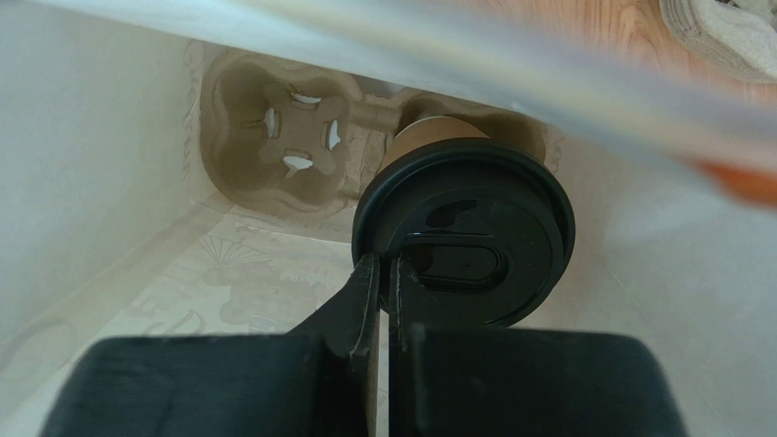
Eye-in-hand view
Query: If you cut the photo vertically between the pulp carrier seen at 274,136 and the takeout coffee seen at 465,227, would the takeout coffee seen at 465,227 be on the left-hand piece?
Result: No.
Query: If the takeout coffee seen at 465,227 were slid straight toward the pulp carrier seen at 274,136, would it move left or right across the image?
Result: Left.
